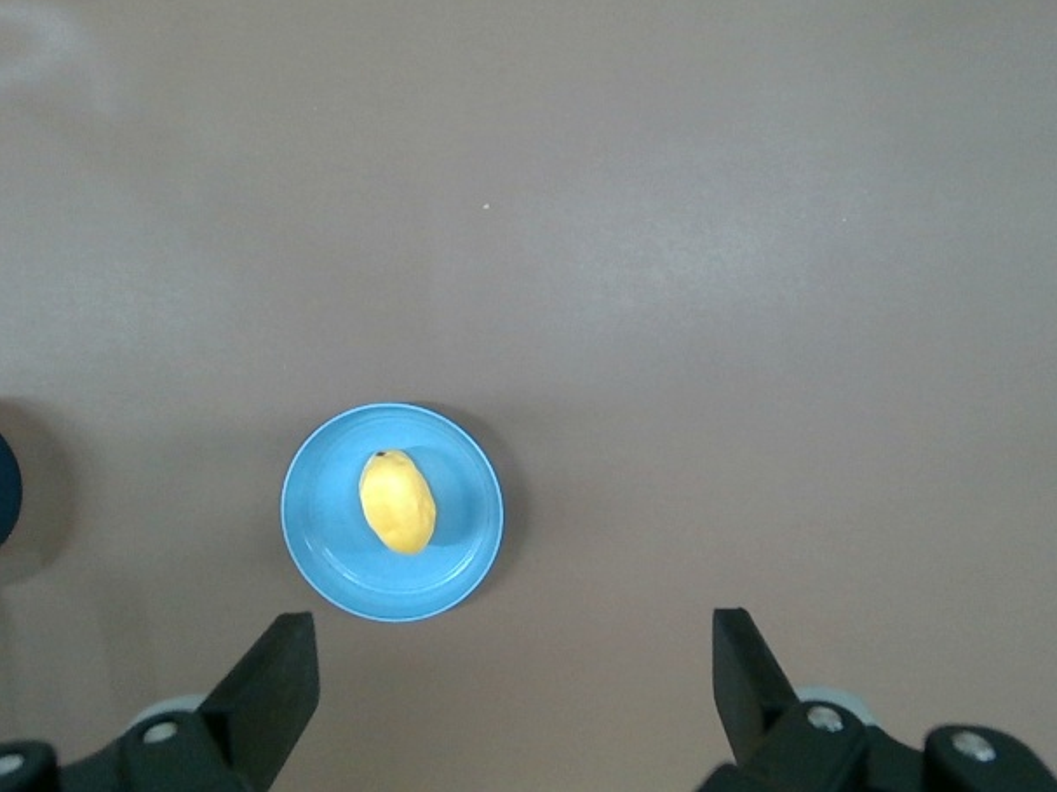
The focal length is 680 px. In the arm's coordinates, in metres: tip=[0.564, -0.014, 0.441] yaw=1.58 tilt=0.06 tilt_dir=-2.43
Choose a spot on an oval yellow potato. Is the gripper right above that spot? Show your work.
Oval yellow potato: pixel (399, 505)
Spot straight below the gripper: (563, 410)
Offset right in the image ≈ -0.132 m
Offset up in the image ≈ -0.069 m
Image right, in the arm's axes = (cos(yaw), sin(yaw)) = (cos(1.58), sin(1.58)) = (-0.009, 1.000)
Image up, in the arm's axes = (-sin(yaw), cos(yaw)) = (-1.000, -0.009)
Move = offset right · image right + offset up · image up = -0.132 · (-0.009, 1.000) + (-0.069) · (-1.000, -0.009) = (0.070, -0.131) m
Target = tip + move = (0.564, -0.014) + (0.070, -0.131) = (0.634, -0.145) m
Distance to move = √(0.070² + (-0.131)²) = 0.149 m
Lined up (within 0.02 m)? 0.149 ≥ 0.02, so no
